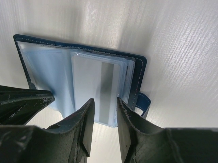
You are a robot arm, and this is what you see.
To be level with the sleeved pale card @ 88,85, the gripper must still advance 21 millimeters.
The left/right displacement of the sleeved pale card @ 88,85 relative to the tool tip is 20 millimeters left.
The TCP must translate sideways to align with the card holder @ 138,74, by 35 millimeters right.
